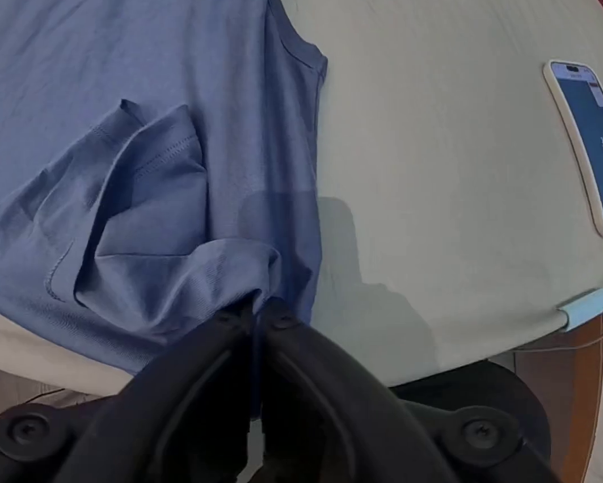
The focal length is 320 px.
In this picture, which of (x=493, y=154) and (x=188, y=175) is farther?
(x=493, y=154)

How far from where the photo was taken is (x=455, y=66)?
0.186 m

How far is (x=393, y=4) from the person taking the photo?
0.191 metres

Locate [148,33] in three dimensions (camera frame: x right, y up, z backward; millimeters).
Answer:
(-106, 142, -173)

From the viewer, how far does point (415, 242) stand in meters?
0.182

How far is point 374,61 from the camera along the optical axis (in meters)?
0.183

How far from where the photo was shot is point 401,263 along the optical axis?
0.594 feet

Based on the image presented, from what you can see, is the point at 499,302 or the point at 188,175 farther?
the point at 499,302

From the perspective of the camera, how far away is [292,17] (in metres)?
0.185

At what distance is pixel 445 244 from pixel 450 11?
18.2 centimetres

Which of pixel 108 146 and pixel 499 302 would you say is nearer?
pixel 108 146

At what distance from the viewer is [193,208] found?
155 mm

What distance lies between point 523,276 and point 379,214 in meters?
0.111

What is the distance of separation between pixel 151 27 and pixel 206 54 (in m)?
0.057

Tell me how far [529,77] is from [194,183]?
0.256 metres

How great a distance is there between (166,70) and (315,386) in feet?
0.630

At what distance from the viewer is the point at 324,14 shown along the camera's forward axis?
0.186 meters

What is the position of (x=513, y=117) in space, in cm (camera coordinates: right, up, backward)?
(15.1, 7.6, -18.4)

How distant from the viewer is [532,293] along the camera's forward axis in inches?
7.24

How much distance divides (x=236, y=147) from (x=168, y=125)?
40 millimetres

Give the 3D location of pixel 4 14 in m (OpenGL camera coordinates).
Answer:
(-0.284, 0.199, -0.158)
